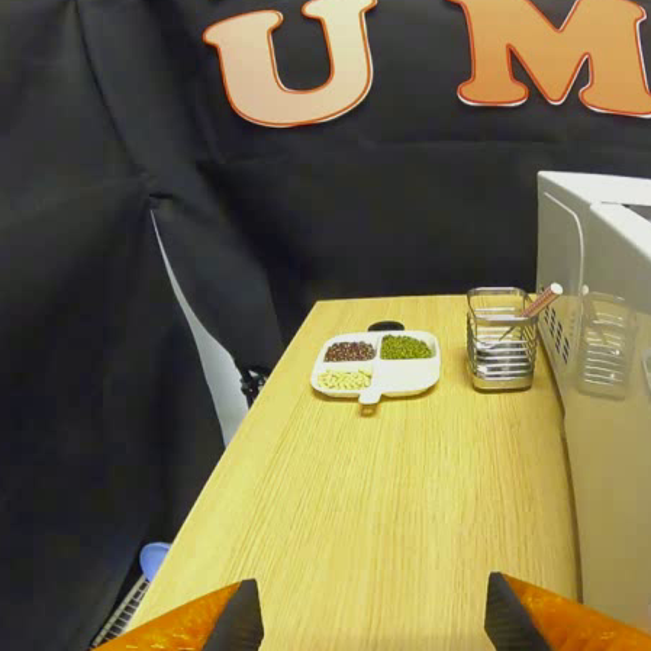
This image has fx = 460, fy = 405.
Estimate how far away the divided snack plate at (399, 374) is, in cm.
59.2
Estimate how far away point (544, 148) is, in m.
0.648
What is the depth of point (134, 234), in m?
0.776
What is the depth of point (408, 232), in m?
0.814
